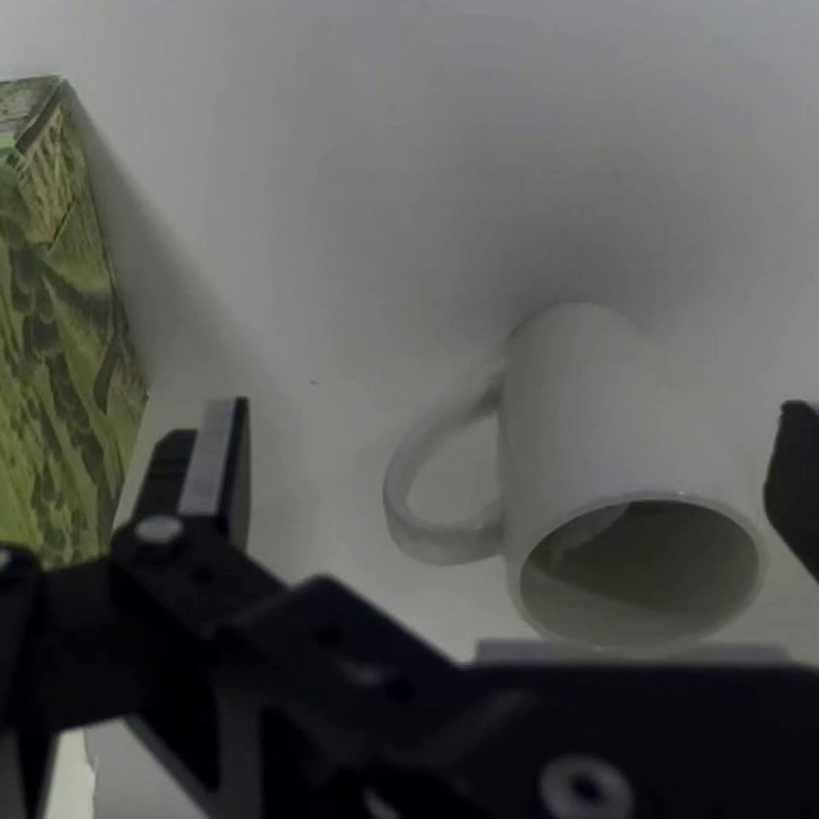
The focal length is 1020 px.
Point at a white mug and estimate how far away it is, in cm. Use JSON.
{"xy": [619, 530], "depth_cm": 31.3}
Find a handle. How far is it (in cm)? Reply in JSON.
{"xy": [439, 541], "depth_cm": 28.8}
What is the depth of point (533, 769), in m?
0.07
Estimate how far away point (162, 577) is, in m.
0.11
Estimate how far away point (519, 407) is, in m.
0.31
